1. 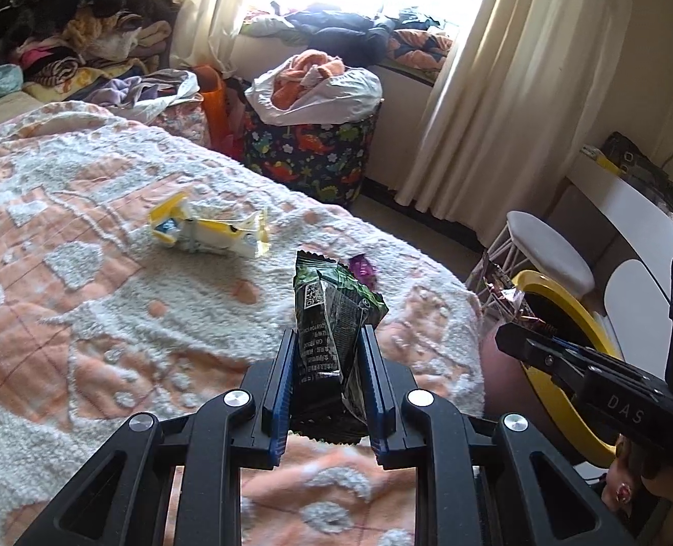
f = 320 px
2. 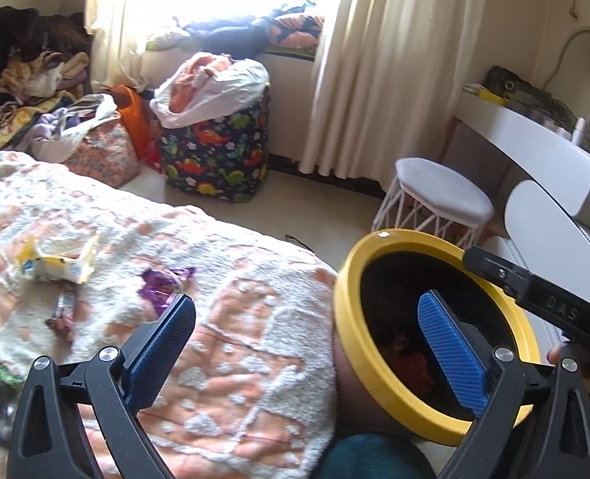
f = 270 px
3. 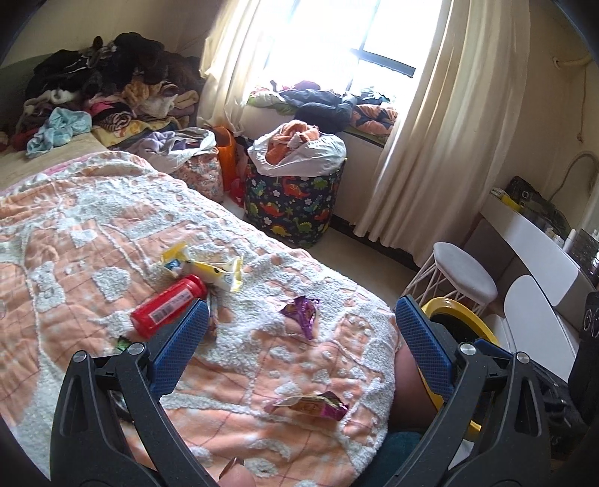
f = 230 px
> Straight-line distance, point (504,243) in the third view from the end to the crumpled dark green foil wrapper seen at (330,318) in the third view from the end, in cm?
~86.5 cm
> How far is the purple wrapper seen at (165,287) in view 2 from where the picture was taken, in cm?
The depth is 21.0 cm.
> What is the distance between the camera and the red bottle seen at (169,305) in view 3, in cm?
19.5 cm.
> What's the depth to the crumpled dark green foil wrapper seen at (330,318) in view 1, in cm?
I'd say 10.8 cm.
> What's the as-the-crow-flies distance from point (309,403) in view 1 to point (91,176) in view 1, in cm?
Straight line: 35.8 cm.
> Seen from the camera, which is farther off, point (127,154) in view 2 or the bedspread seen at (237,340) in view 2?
That's point (127,154) in view 2.
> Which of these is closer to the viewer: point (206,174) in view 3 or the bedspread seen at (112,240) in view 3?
Pretty sure it's the bedspread seen at (112,240) in view 3.
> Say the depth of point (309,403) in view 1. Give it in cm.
9.1 cm.
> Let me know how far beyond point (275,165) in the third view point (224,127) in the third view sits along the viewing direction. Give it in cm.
The gap is 33.5 cm.
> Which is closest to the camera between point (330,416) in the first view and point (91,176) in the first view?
Point (330,416) in the first view, by the look of it.
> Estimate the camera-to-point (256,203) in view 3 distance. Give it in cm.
It's roughly 122.6 cm from the lens.
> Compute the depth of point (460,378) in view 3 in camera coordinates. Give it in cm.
5.0 cm.
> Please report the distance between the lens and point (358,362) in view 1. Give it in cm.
About 10.3 cm.
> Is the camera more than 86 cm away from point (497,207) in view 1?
Yes.
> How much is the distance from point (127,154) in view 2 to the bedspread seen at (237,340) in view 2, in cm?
The distance is about 133.6 cm.
